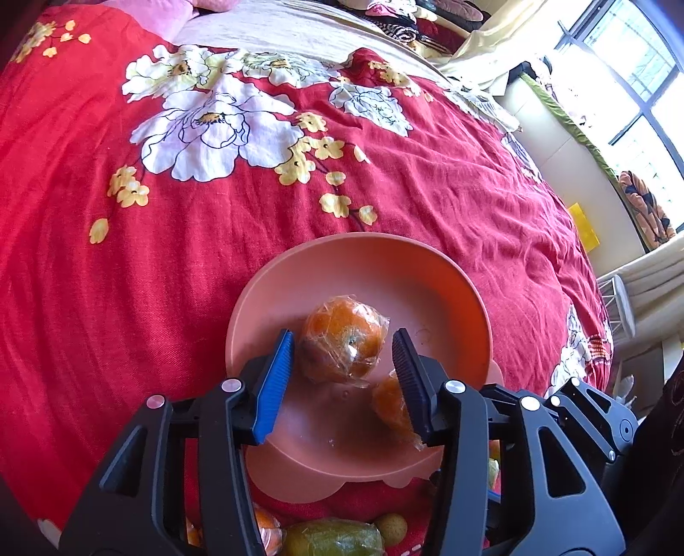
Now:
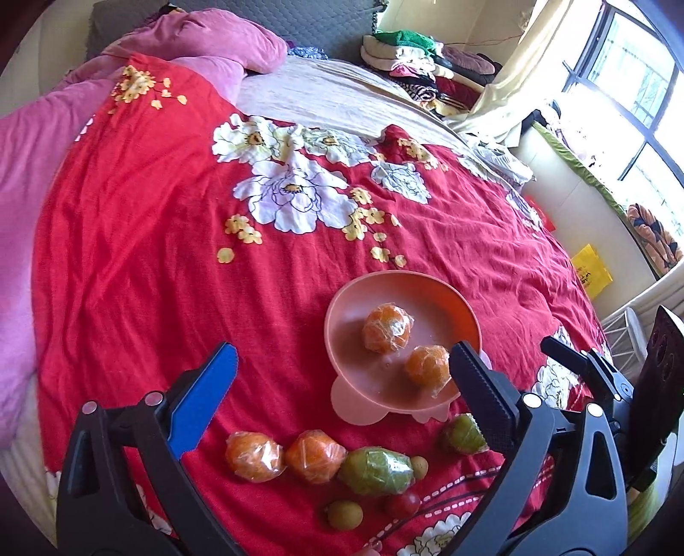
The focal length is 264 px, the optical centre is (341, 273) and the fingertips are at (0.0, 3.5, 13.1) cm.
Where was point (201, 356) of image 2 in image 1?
[76, 395]
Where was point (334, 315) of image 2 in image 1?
[247, 319]
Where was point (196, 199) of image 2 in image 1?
[87, 155]
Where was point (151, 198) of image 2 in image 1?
[34, 166]
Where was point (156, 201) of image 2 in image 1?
[41, 168]
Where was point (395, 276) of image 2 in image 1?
[358, 242]
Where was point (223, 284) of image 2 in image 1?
[90, 278]
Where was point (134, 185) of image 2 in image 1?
[14, 157]
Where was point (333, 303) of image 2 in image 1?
[244, 296]
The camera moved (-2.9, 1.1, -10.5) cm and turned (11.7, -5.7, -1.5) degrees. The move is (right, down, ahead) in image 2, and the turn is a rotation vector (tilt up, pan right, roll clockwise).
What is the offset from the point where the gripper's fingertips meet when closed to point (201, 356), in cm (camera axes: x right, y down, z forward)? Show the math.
Same point in image 1: (76, 395)
Lens distortion: too large to triangulate
Estimated depth: about 17.6 cm
Right of the camera: about -10.8 cm
Down from the camera: about 6.4 cm
From the fingertips = (right, down, depth) - fingertips = (-10.8, 6.4, 17.6) - (0.0, 3.5, 13.1) = (-10.8, 2.9, 4.5) cm
Would closing now pinch that exact spot? no
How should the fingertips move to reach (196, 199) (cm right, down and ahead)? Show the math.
Same point in image 1: (87, 155)
Lens distortion: too large to triangulate
Estimated depth: about 26.5 cm
Right of the camera: about -16.8 cm
Down from the camera: about -8.6 cm
From the fingertips = (right, down, depth) - fingertips = (-16.8, -8.6, 26.5) - (0.0, 3.5, 13.1) = (-16.8, -12.1, 13.4) cm
Would closing now pinch that exact spot? no
